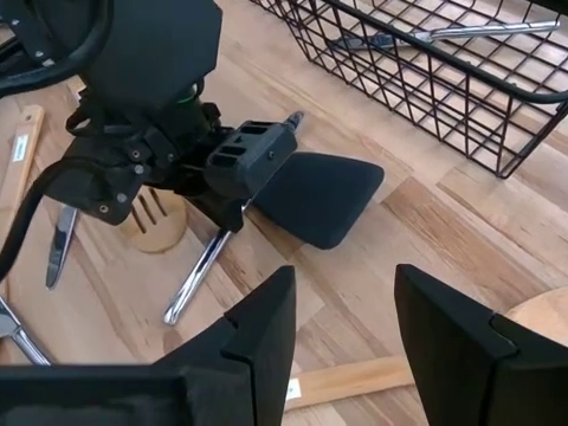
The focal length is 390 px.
Given the gripper's current pointing direction, how far ahead of the fingertips is the light wooden handle at (320, 386)? Roughly is fine. Counting only the direction the gripper points, the light wooden handle at (320, 386) is ahead of the jaw tips by 105 mm.
Need to align with the light wooden handle at (320, 386): what's my horizontal and vertical correction? Roughly is fine. Lining up the fingers on the light wooden handle at (320, 386) means moving them 9 mm left and 145 mm down.
In this picture, the light wooden slotted spatula at (154, 226) is left of the gripper or right? With respect to the fingers, the light wooden slotted spatula at (154, 226) is located on the left.
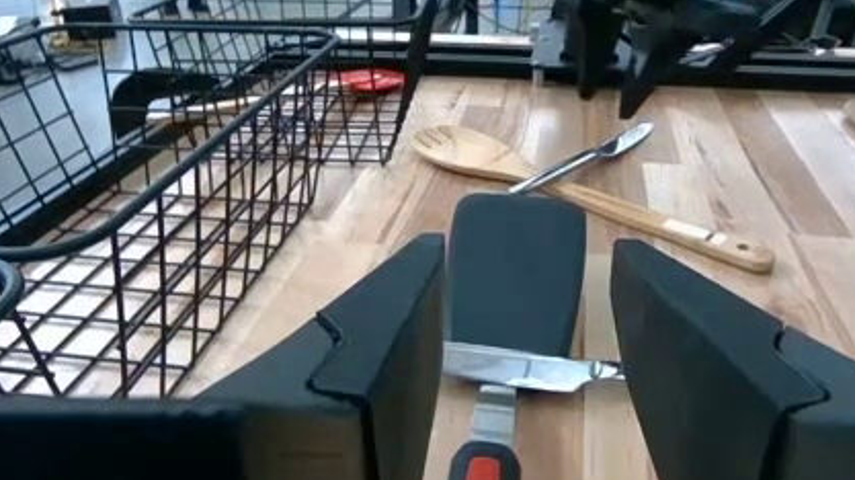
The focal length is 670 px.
Given the gripper's current pointing direction, how far ahead of the fingertips is the wooden handle at (730, 249)? Roughly is fine. Counting only the direction the gripper points, the wooden handle at (730, 249) is ahead of the jaw tips by 241 mm.
In this picture, the silver metal knife at (618, 146) is left of the gripper or right? With respect to the fingers, the silver metal knife at (618, 146) is located on the right.
